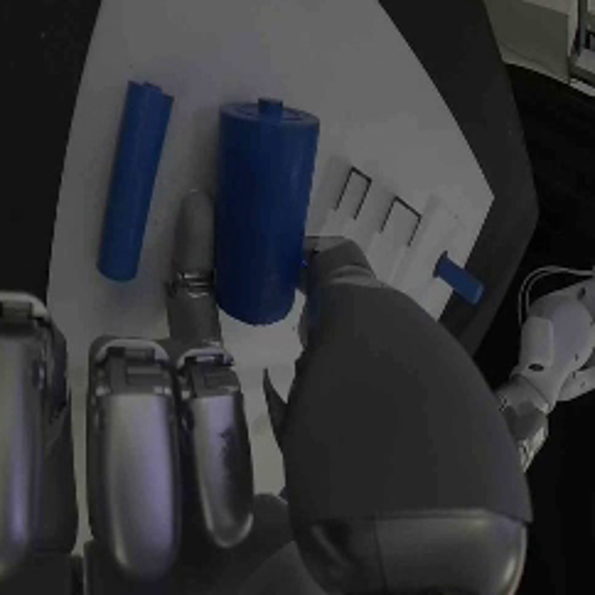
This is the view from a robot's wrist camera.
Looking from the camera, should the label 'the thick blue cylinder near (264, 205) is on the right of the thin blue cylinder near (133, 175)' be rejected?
no
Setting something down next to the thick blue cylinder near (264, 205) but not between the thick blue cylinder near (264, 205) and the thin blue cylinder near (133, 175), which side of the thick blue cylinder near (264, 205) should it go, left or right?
right
